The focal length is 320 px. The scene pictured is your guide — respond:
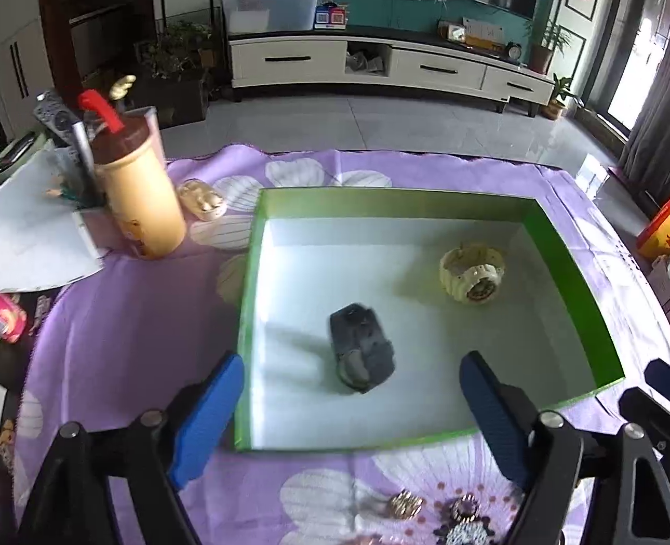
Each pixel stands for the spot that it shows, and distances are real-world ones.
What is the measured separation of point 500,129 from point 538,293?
173.1cm

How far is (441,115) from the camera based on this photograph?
156.8 cm

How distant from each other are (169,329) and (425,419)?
0.750ft

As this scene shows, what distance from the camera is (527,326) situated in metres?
0.27

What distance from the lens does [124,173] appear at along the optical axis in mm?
227

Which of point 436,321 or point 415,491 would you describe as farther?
point 436,321

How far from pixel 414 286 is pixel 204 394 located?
0.789 ft

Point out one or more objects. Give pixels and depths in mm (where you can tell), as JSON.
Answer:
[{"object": "black-and-white beaded ornament", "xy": [465, 536]}, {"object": "folded strap", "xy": [362, 349], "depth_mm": 193}, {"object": "cream-yellow chunky wristwatch", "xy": [473, 271], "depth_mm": 268}, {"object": "small gold ring", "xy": [405, 504]}, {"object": "shallow green-walled cardboard box", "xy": [577, 271], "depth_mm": 224}]

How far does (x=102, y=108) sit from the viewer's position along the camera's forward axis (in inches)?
7.82

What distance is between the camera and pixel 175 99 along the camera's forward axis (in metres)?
1.27

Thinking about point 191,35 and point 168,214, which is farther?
point 191,35

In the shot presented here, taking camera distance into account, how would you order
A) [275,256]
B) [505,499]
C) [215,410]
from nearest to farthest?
1. [215,410]
2. [505,499]
3. [275,256]

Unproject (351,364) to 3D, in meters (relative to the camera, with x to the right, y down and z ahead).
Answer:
(0.011, 0.062, 0.210)

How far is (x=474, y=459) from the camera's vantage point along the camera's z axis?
19.9 cm

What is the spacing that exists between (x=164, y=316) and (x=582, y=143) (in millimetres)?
2658

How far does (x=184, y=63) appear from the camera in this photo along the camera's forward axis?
1341 mm

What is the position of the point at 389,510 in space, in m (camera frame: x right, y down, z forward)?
(0.036, 0.169, 0.177)

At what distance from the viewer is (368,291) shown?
0.951 ft
